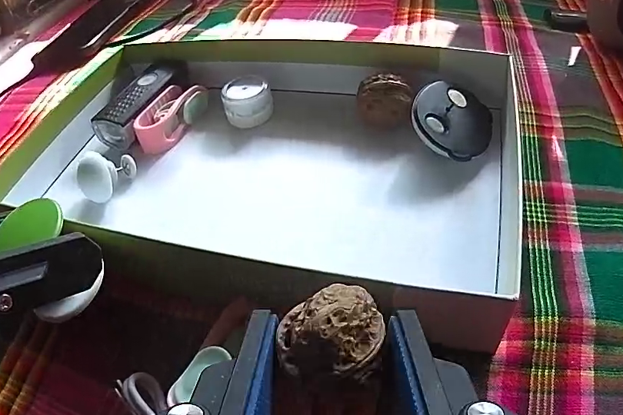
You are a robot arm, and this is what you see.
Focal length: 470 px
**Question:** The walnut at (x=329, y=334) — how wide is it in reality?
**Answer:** 25 mm

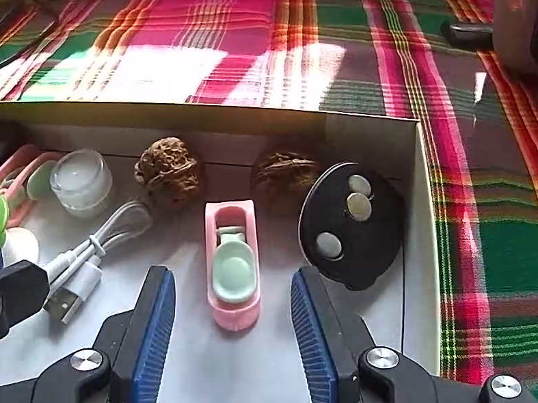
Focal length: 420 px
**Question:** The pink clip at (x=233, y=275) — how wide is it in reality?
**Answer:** 17 mm

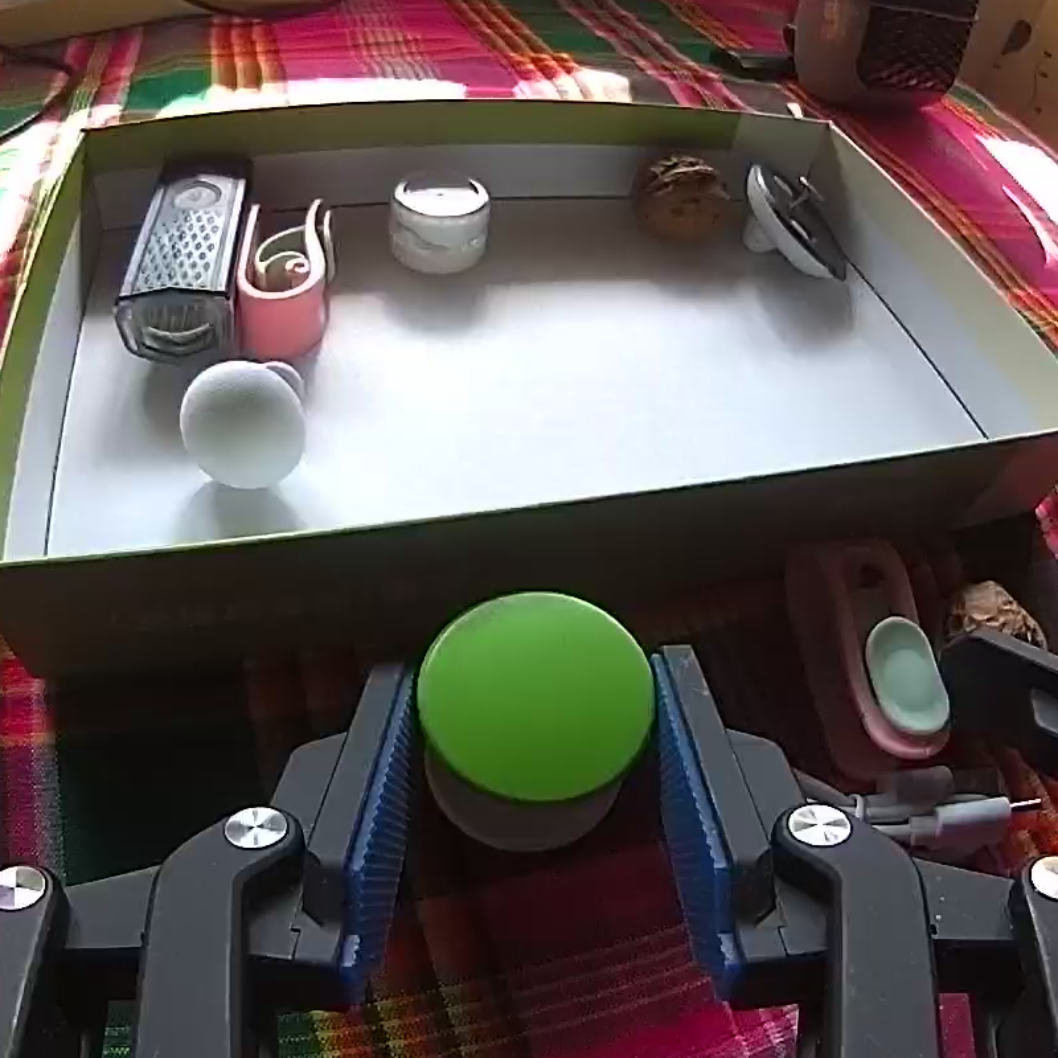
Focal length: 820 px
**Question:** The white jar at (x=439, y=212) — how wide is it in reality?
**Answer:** 26 mm

